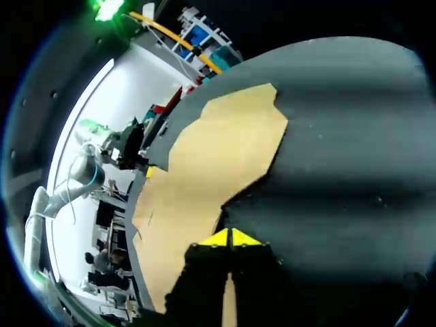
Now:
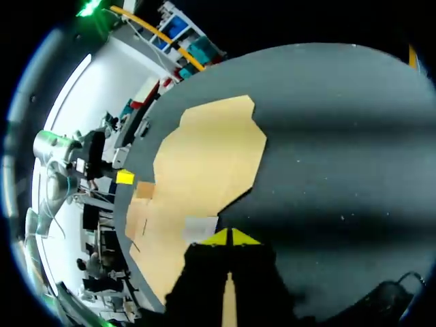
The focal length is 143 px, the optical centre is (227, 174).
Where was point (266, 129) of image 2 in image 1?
[288, 112]
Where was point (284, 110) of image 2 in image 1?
[304, 96]
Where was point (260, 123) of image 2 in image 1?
[282, 108]
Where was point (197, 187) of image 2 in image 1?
[209, 172]
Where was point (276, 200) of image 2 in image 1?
[297, 183]
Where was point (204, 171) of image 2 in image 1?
[218, 156]
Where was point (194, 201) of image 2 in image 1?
[205, 187]
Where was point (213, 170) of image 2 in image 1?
[228, 154]
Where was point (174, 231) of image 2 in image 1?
[180, 220]
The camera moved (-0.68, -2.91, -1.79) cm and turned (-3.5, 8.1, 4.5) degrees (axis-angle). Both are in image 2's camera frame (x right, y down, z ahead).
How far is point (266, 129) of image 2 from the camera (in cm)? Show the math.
Same point in image 1: (288, 112)
Lens distortion: too large to triangulate
Depth by eye ≈ 16.8 cm
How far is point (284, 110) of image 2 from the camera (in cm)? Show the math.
Same point in image 1: (304, 96)
Lens distortion: too large to triangulate
Depth by eye ≈ 16.1 cm
